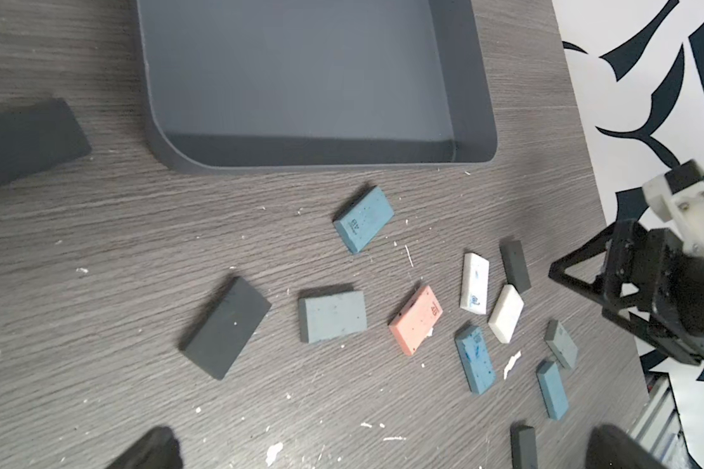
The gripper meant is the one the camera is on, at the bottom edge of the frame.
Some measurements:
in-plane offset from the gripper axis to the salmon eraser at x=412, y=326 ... Right by 3 centimeters, down by 12 centimeters
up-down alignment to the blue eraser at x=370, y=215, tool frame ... Down by 5 centimeters
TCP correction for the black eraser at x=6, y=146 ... Left by 16 centimeters, up by 3 centimeters
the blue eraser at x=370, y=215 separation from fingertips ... 21 centimeters
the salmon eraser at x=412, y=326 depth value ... 31 centimeters
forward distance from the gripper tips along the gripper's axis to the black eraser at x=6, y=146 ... 11 centimeters
